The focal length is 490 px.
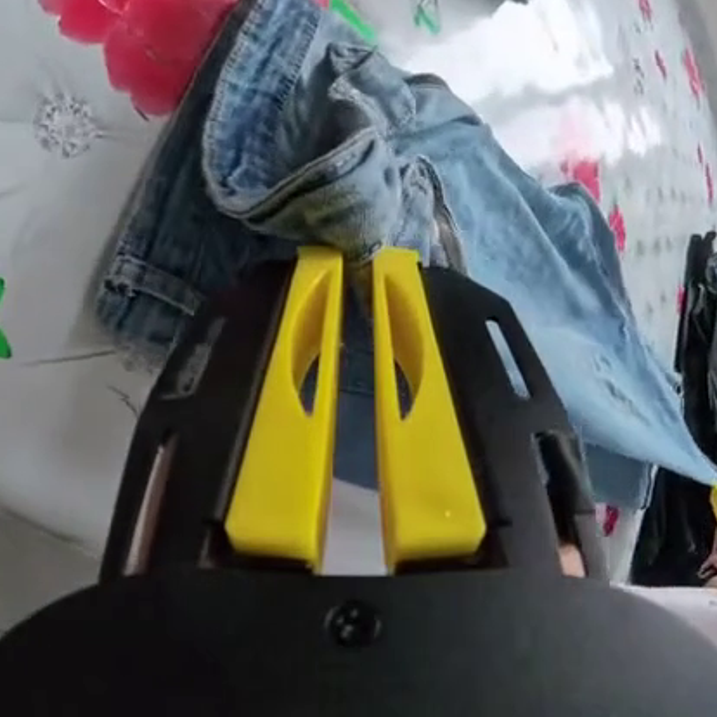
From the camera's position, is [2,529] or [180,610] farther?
[2,529]

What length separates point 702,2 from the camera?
1253mm

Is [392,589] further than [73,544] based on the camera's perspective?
No

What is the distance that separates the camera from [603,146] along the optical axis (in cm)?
67.5

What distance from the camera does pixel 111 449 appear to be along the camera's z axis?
0.800 ft

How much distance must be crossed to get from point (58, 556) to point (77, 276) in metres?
0.156

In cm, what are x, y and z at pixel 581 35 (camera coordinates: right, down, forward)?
(36.9, -50.7, 62.1)

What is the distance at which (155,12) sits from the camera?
22.2cm

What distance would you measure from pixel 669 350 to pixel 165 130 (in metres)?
1.140

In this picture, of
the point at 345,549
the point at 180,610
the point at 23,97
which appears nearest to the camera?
the point at 180,610

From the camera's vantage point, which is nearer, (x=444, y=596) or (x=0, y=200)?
(x=444, y=596)

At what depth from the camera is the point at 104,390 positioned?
237mm

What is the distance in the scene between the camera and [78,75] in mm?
205

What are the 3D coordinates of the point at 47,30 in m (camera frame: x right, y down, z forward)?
(-0.170, -0.164, 0.187)

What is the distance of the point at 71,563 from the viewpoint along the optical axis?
0.241 metres

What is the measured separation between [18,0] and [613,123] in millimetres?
864

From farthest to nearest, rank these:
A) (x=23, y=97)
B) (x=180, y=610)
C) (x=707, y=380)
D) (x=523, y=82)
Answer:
(x=707, y=380), (x=523, y=82), (x=23, y=97), (x=180, y=610)

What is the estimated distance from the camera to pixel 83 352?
22.9cm

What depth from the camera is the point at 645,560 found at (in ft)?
3.045

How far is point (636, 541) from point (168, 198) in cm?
108.6

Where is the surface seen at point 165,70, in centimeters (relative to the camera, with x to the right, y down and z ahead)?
(-11.5, -16.1, 23.5)

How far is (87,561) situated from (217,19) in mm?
335
